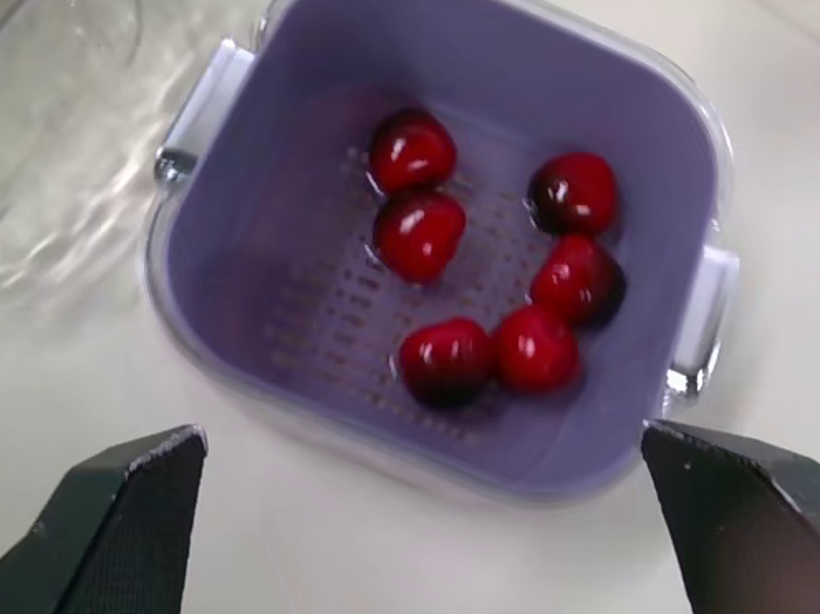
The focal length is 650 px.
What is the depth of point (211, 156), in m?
0.18
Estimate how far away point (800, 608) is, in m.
0.07
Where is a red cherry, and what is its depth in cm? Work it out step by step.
Position in the image: (411, 154)
Edge pixels: (370, 157), (453, 140)
Size in pixels = sqrt((453 - 370)**2 + (157 - 140)**2) = 85 px
Physical size ~ 3.0 cm
Distance = focal length * physical size / size in pixels = 650 * 3.0 / 85 = 22.9 cm
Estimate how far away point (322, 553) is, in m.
0.23
